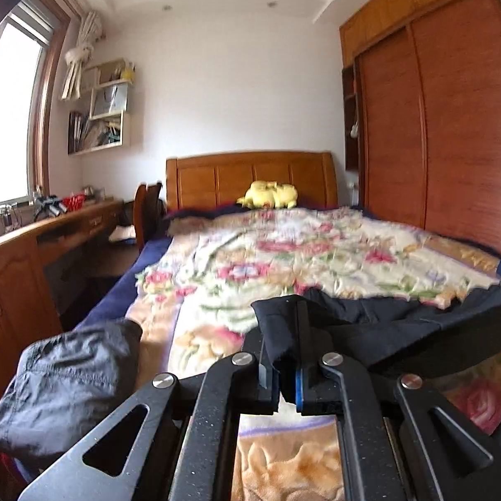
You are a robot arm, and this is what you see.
1. In the real world, how long is the yellow plush toy seen at (263, 193)? No need to be exact. Reply in plain English.
Judging from the image, the yellow plush toy seen at (263, 193) is about 15 in long.
2. Need the closer of the yellow plush toy seen at (263, 193) and the floral bedspread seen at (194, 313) to the camera. Reply in plain English.
In this photo, of the yellow plush toy seen at (263, 193) and the floral bedspread, the one closer to the camera is the floral bedspread.
3. In this picture, how far from the camera is the wooden wardrobe? No need to be exact. Reply in plain English.
From where the picture was taken, the wooden wardrobe is about 43 in away.
